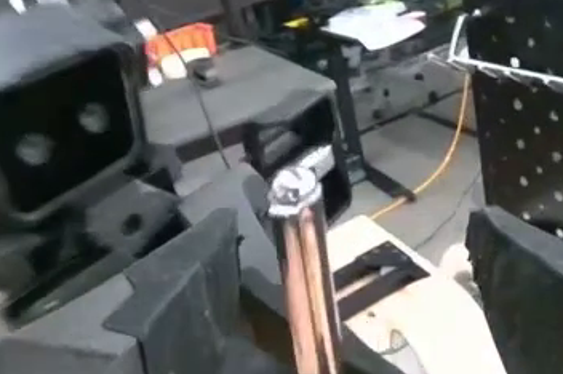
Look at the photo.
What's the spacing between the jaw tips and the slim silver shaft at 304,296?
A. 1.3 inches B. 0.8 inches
B. 0.8 inches

